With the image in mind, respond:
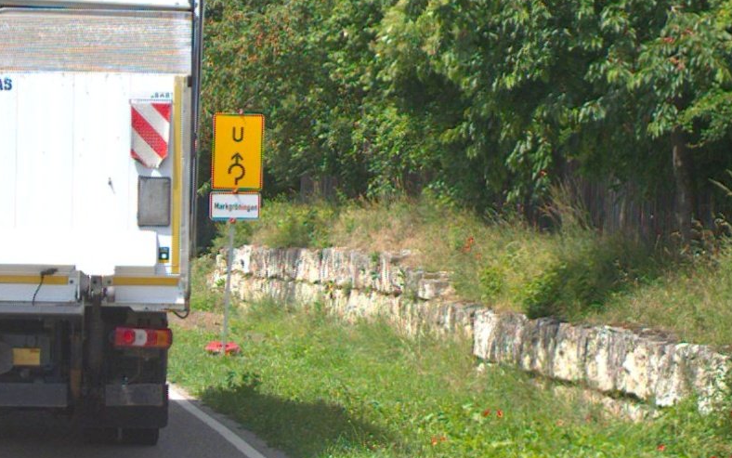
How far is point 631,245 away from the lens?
32218 mm

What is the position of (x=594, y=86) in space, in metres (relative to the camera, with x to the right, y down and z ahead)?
(2.02, -1.26, 28.42)

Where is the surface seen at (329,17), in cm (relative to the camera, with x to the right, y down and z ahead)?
(-59, -338, 5129)

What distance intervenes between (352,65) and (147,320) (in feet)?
71.5

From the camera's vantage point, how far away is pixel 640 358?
87.1 feet

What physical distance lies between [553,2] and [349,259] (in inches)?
808

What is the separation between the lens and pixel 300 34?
4993 cm

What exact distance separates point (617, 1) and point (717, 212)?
312cm

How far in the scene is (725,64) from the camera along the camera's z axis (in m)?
26.9

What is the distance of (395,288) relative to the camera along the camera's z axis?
43044 millimetres

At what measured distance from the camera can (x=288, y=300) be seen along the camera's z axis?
53.2 meters

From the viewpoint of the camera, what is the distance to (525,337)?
32518mm

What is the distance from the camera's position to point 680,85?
27.1 metres

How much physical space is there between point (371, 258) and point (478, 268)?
711 cm

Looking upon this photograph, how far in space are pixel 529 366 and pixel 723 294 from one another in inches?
172

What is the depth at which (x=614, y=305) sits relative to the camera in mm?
29243

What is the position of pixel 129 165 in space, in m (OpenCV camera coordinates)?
(-1.42, -0.38, 19.12)
